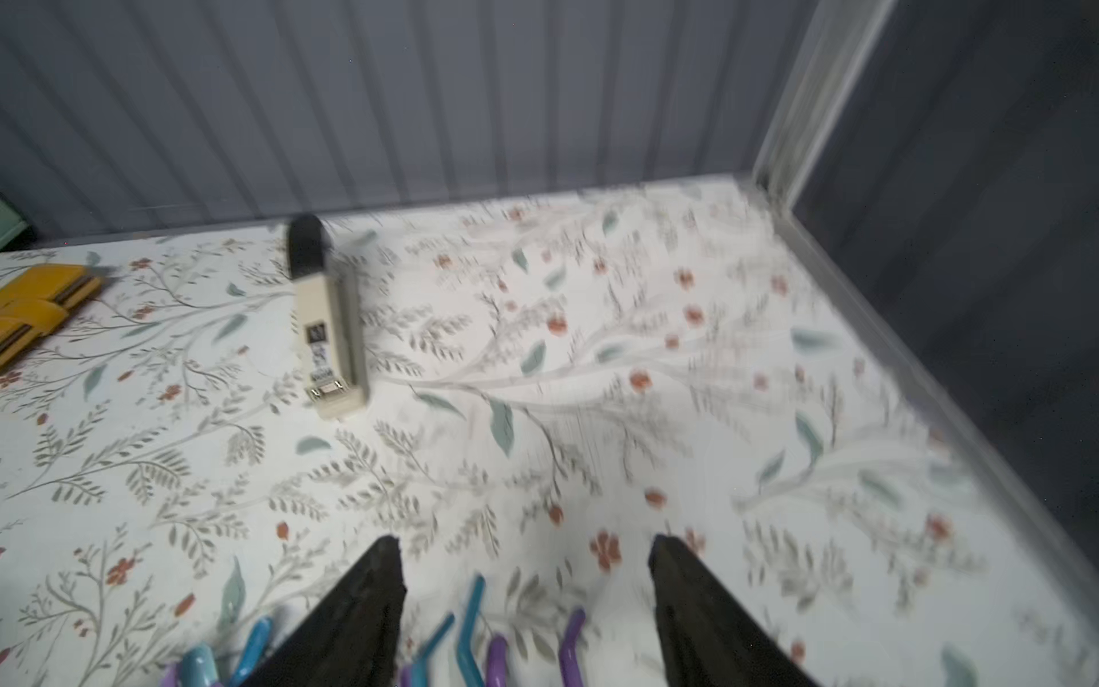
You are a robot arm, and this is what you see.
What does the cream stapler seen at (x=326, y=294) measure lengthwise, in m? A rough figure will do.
Approx. 0.16 meters.

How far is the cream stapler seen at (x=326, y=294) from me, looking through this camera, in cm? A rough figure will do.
Approx. 27 centimeters.

